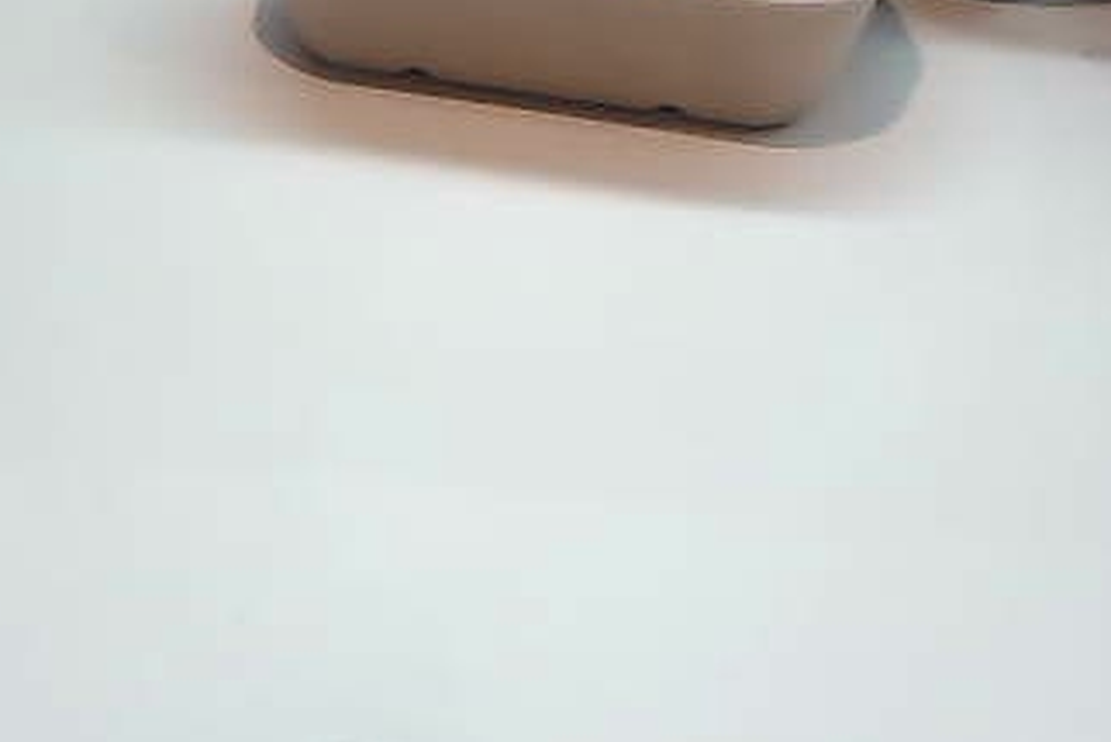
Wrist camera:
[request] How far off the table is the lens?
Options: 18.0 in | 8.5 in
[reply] 8.5 in
